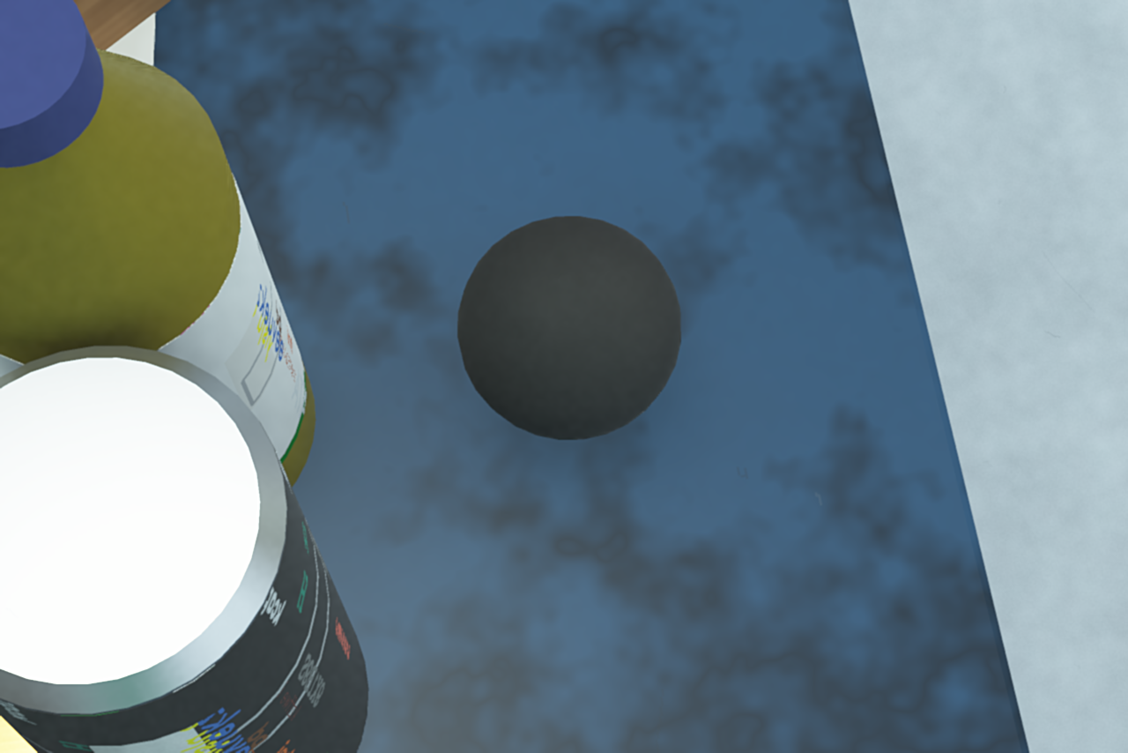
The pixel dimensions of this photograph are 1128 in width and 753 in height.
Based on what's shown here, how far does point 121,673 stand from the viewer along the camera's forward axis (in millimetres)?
404

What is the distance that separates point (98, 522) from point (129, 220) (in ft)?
0.172

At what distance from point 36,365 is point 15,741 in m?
0.127

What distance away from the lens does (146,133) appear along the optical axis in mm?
426

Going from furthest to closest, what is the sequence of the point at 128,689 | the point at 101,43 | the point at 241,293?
1. the point at 101,43
2. the point at 241,293
3. the point at 128,689

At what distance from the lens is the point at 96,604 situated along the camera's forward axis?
40.9 cm

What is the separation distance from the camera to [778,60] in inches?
22.89

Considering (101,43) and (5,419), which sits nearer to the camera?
(5,419)

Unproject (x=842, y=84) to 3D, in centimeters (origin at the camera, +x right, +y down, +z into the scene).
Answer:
(6.5, -6.8, 57.8)

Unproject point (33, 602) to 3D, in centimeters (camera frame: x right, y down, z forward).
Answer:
(-8.8, 3.7, 41.0)

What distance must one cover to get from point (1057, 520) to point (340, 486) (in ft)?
2.555

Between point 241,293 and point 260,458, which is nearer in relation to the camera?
point 260,458

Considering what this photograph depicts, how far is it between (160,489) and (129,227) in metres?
0.046

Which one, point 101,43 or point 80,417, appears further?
point 101,43

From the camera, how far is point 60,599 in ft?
1.344

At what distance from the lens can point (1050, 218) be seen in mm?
1327

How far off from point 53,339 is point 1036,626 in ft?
2.881

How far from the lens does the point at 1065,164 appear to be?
1.339 m

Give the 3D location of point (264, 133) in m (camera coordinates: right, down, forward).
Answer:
(-0.070, -0.057, 0.581)

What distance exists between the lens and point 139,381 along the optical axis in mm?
424

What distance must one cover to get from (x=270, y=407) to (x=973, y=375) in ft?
2.732

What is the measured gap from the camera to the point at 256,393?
49.7cm

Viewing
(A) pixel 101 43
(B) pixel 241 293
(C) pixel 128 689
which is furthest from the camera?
(A) pixel 101 43
